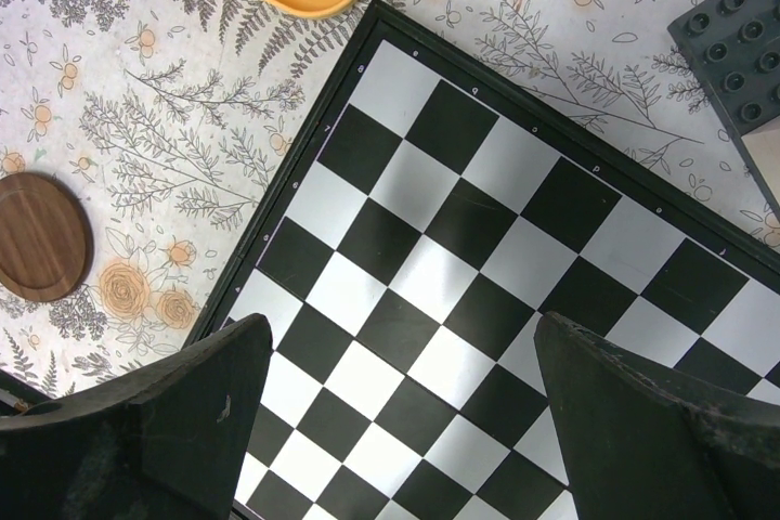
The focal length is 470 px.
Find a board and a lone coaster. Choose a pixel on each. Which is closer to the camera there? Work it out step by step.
Board: at (484, 249), depth ≈ 24.4 cm
Lone coaster: at (34, 235), depth ≈ 32.0 cm
Depths: 24.4 < 32.0
Closer: board
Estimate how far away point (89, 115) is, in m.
0.303
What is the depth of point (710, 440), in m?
0.065
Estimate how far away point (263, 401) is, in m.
0.286
